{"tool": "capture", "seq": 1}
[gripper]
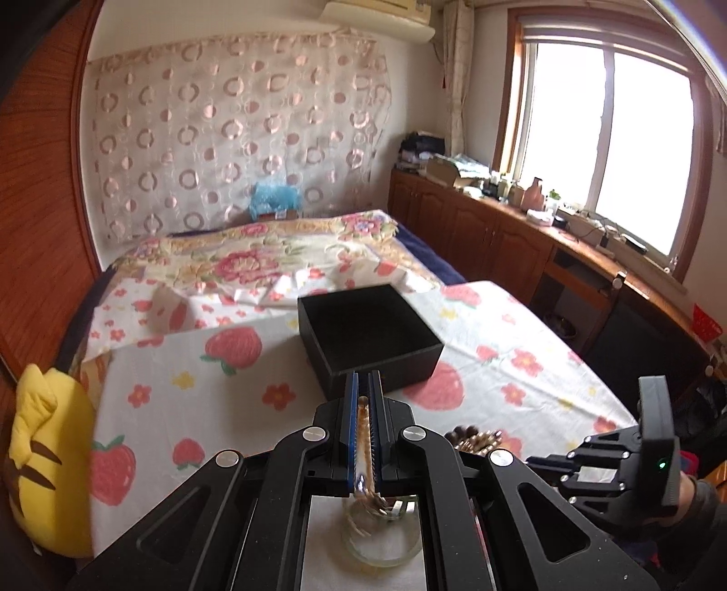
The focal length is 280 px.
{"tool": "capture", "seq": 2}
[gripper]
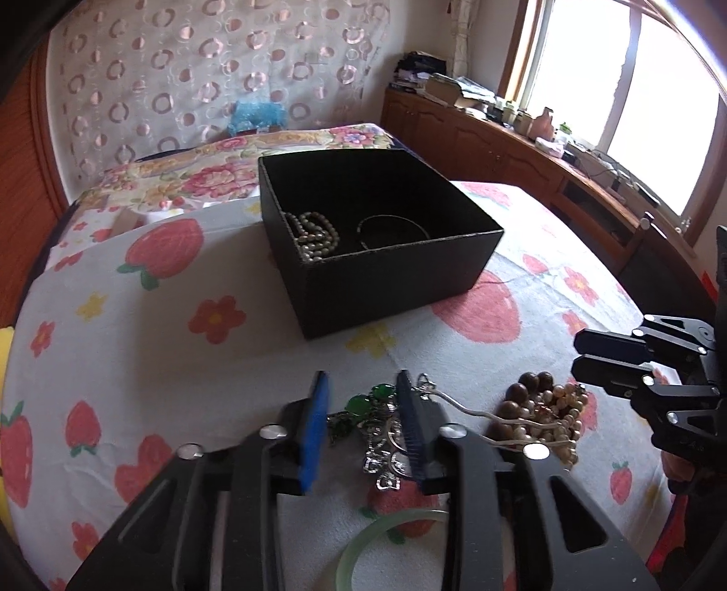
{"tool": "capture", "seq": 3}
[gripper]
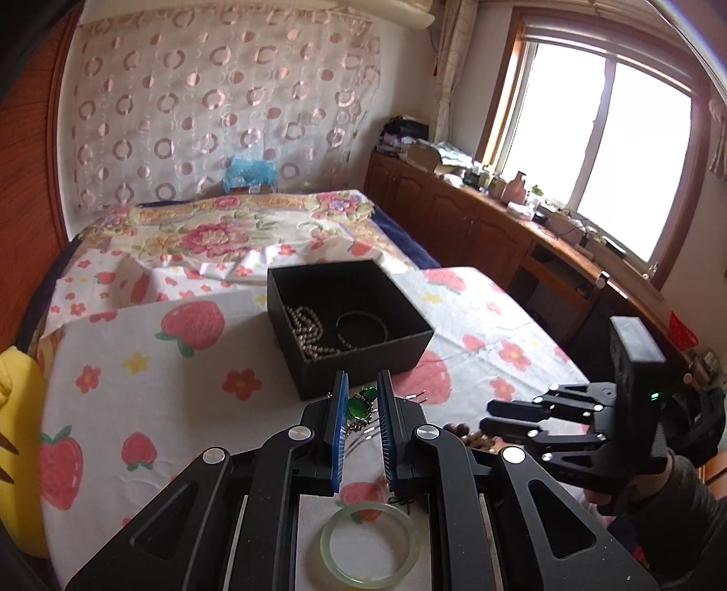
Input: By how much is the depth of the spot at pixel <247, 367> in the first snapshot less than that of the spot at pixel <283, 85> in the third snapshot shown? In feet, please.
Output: 3.6
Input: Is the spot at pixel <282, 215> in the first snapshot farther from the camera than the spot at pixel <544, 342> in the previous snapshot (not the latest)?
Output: yes
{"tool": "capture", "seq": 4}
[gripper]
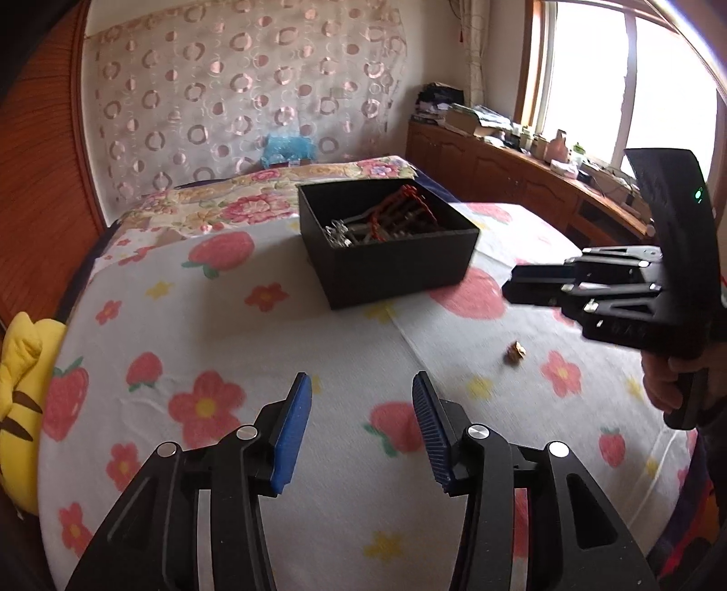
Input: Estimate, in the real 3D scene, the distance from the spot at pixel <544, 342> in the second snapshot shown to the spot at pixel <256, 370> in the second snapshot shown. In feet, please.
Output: 0.6
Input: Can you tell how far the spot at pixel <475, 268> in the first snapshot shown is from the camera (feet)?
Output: 5.3
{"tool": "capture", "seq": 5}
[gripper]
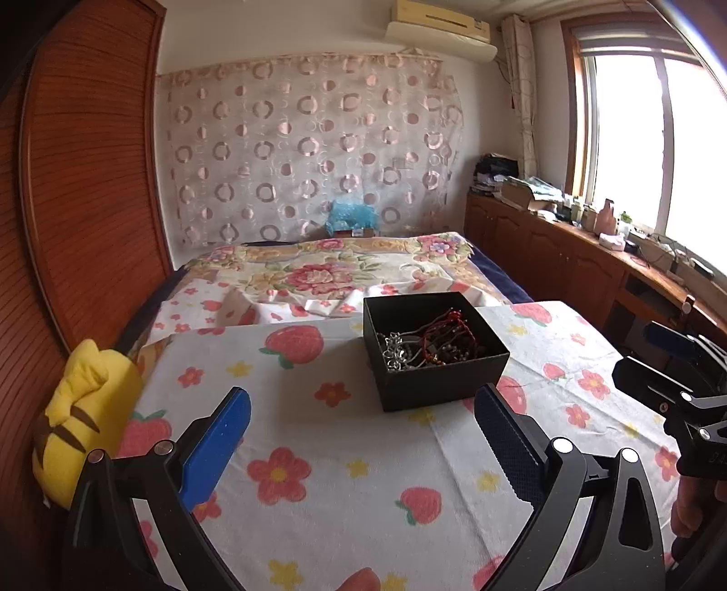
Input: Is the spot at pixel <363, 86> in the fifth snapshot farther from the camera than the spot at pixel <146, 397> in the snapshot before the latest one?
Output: yes
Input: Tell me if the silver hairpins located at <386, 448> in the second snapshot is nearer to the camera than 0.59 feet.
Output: yes
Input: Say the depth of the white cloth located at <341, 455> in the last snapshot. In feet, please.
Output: 0.7
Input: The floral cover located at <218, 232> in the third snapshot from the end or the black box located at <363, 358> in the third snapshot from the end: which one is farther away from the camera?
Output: floral cover
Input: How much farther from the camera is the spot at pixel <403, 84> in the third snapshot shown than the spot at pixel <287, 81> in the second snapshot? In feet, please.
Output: 1.2
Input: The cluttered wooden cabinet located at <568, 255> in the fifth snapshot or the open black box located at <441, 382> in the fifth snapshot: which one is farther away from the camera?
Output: cluttered wooden cabinet
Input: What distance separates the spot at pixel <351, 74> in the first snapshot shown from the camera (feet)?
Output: 5.0
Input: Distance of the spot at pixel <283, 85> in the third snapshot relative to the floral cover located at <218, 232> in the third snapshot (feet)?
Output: 4.2
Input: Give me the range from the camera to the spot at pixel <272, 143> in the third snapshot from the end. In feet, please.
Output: 5.5
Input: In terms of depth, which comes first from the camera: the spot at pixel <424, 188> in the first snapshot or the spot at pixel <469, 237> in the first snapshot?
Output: spot at pixel <469, 237> in the first snapshot
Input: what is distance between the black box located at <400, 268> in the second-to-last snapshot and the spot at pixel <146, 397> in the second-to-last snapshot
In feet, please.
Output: 0.7
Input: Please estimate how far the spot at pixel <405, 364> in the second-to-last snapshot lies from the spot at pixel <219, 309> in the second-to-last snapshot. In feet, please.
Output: 0.5
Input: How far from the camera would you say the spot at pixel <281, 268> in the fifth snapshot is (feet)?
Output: 4.0
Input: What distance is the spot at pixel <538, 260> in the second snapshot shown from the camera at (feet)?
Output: 0.8
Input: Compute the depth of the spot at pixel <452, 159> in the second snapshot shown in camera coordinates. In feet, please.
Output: 4.7
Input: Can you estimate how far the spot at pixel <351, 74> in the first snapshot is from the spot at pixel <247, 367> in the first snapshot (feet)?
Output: 7.1
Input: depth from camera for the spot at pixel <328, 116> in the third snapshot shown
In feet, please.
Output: 5.5
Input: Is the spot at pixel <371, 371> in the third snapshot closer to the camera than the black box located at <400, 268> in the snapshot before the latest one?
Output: no
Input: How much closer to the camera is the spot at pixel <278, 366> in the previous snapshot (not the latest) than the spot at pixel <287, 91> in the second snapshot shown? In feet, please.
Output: 4.1
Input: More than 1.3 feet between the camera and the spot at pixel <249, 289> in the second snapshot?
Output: no
